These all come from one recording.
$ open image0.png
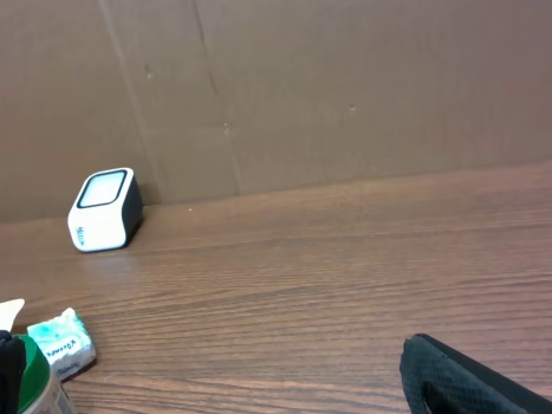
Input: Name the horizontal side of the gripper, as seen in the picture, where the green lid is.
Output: left
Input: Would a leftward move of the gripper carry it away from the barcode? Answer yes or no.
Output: no
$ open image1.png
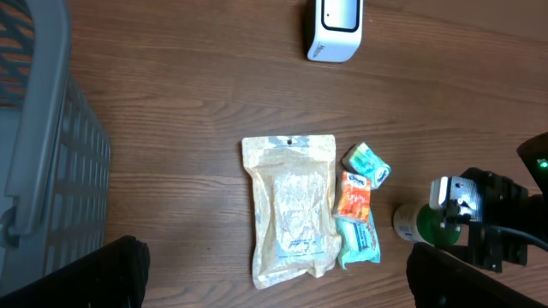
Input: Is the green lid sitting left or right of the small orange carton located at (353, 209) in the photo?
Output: right
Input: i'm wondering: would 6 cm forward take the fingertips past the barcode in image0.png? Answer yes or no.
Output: no
